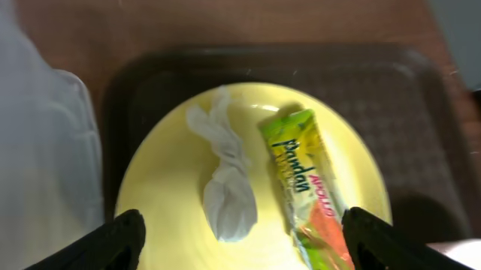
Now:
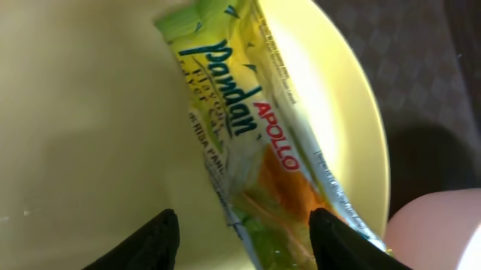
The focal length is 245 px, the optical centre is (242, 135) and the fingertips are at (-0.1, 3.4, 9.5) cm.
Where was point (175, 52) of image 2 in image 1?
[269, 145]
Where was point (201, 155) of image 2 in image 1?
[280, 204]
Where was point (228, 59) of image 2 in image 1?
[296, 149]
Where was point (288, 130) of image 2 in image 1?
[330, 193]
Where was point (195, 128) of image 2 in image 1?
[281, 187]
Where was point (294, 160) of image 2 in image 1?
[331, 210]
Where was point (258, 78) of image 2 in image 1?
[313, 162]
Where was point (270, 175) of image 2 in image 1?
[316, 218]
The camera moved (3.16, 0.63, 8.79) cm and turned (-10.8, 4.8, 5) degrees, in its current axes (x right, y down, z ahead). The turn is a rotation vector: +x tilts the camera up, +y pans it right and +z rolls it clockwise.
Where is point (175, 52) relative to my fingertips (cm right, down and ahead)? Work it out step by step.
In image 1: (269, 145)
Lens distortion: small
With the camera's turn undone = (269, 145) rotated by (10.8, -4.8, -5) degrees = (247, 97)
Parallax in x = 247 - 175 = 72 px
Pixels from centre = 247 - 242 = 5 px
Depth = (focal length * move right - pixels from centre * move ahead) / parallax = (245 * 3.16 - 5 * 8.79) / 72 = (774.2 - 43.95) / 72 = 730.25 / 72 = 10.1 cm
Right of the camera = (x - centre x) * depth / focal length = (175 - 242) * 10.1 / 245 = -2.8 cm
Down from the camera = (y - centre y) * depth / focal length = (52 - 135) * 10.1 / 245 = -3.4 cm
From the fingertips = (right, down, depth) - fingertips = (-2.8, -3.4, 10.1) - (-0.1, 3.4, 9.5) = (-2.7, -6.8, 0.6) cm
Would closing now pinch that exact spot? no
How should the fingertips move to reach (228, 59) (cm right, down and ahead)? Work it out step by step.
In image 1: (296, 149)
Lens distortion: small
With the camera's turn undone = (296, 149) rotated by (10.8, -4.8, -5) degrees = (274, 99)
Parallax in x = 274 - 228 = 46 px
Pixels from centre = 274 - 242 = 32 px
Depth = (focal length * move right - pixels from centre * move ahead) / parallax = (245 * 3.16 - 32 * 8.79) / 46 = (774.2 - 281.28) / 46 = 492.92 / 46 = 10.7 cm
Right of the camera = (x - centre x) * depth / focal length = (228 - 242) * 10.7 / 245 = -0.6 cm
Down from the camera = (y - centre y) * depth / focal length = (59 - 135) * 10.7 / 245 = -3.3 cm
From the fingertips = (right, down, depth) - fingertips = (-0.6, -3.3, 10.7) - (-0.1, 3.4, 9.5) = (-0.5, -6.7, 1.2) cm
Would closing now pinch that exact spot? no
